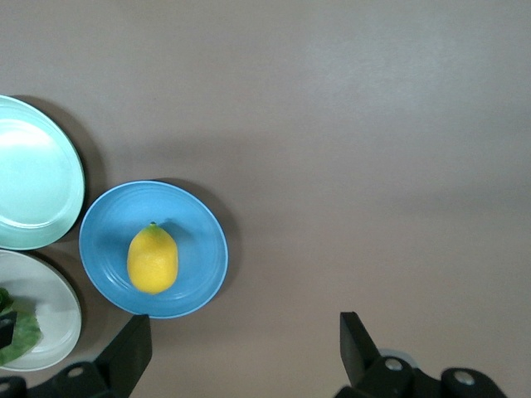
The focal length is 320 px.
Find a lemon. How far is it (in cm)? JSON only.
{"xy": [153, 259], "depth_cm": 37.8}
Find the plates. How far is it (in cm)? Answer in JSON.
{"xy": [195, 286], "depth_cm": 43.8}
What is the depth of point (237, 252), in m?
0.442
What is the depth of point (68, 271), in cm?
45.2
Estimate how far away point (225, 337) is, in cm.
47.8
